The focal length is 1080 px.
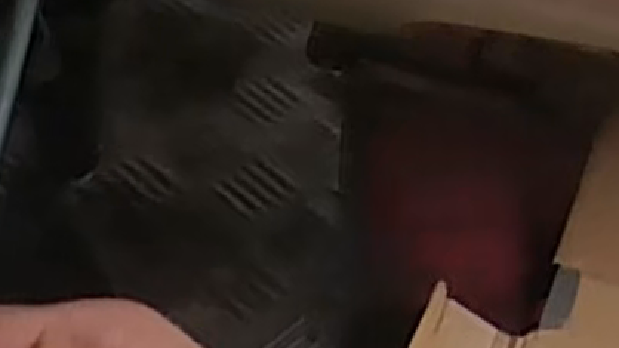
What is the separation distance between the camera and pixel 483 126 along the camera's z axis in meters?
0.59

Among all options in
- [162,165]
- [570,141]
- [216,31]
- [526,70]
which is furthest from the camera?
[216,31]

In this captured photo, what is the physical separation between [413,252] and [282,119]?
12.5 cm

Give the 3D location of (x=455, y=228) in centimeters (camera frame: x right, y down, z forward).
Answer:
(7.9, 3.0, 58.5)

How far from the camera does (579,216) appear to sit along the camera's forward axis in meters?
0.56

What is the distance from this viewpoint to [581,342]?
0.53 metres

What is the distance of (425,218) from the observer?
23.29 inches

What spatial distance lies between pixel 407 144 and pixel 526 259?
0.10 metres

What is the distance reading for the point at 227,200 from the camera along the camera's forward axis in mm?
608

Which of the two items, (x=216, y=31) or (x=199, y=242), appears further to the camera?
(x=216, y=31)

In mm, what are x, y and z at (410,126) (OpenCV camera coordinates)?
(57, -26, 605)

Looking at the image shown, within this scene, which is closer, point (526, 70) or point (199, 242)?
point (526, 70)

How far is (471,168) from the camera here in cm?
59.1

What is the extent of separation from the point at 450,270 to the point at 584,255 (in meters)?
0.07

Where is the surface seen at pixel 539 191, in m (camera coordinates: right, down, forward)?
(0.123, 0.010, 0.571)

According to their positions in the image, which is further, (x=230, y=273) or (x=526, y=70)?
(x=230, y=273)

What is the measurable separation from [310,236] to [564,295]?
14.0 centimetres

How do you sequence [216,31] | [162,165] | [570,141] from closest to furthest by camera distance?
[570,141] → [162,165] → [216,31]

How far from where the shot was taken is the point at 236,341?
0.61m

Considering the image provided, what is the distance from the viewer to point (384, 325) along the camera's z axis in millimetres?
538

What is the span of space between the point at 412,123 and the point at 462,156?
0.03 metres

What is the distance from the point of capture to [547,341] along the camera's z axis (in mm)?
535
